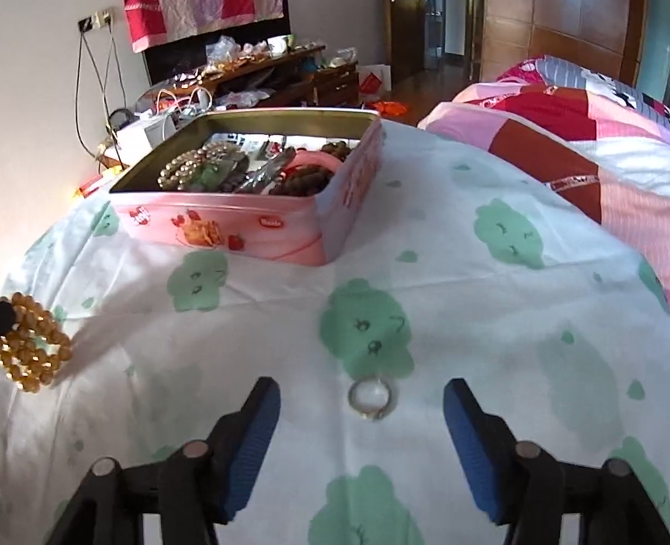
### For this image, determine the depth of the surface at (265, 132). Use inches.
Approximately 12.3 inches.

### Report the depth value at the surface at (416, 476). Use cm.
Approximately 10.8 centimeters.

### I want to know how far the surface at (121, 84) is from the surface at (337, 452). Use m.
Approximately 1.598 meters.

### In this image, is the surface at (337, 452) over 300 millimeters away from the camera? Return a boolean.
False

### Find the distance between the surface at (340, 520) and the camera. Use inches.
Approximately 3.9 inches.

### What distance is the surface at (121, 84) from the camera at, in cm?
Approximately 105.3 centimeters.

